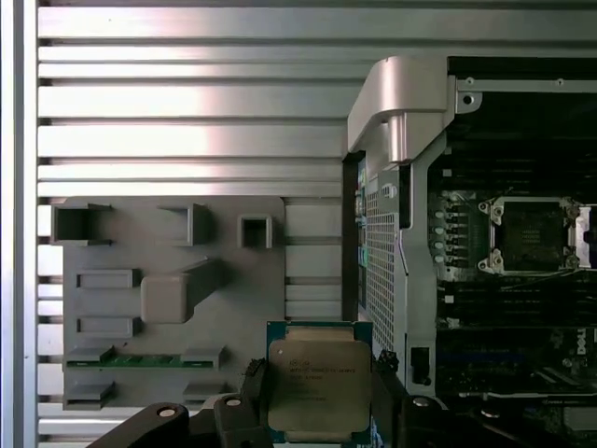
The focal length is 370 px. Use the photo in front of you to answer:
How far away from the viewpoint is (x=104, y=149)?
14.48 inches

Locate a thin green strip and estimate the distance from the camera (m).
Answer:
[139, 357], 0.354 m

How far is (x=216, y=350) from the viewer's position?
35.4 cm

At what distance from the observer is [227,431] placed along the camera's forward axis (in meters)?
0.093

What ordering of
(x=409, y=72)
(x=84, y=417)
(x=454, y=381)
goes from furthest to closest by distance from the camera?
(x=84, y=417), (x=454, y=381), (x=409, y=72)

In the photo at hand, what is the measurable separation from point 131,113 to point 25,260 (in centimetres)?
18.3

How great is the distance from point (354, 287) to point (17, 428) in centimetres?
36.6

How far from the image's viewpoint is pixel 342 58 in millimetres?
367

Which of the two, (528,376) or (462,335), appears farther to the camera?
(462,335)

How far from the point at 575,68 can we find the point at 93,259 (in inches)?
15.92

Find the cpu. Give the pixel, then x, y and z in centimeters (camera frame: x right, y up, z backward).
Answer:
(320, 377), at (1.0, -6.2, -15.3)

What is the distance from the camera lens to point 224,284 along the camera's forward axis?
0.362 m

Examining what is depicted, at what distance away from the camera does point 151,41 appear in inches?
14.46

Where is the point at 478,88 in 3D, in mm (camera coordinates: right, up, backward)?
(99, 77, -200)

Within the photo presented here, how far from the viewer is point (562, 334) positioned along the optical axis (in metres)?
0.351

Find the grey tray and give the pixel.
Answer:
(242, 308)

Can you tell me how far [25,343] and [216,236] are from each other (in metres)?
0.223

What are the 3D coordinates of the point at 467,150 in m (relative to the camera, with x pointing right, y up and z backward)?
(0.161, 0.074, -0.347)

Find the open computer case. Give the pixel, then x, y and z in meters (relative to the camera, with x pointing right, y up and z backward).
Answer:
(401, 104), at (0.056, 0.068, -0.199)

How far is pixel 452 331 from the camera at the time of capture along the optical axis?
1.142 feet

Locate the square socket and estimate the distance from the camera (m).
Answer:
[532, 232], 0.348 m

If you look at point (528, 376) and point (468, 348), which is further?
point (468, 348)
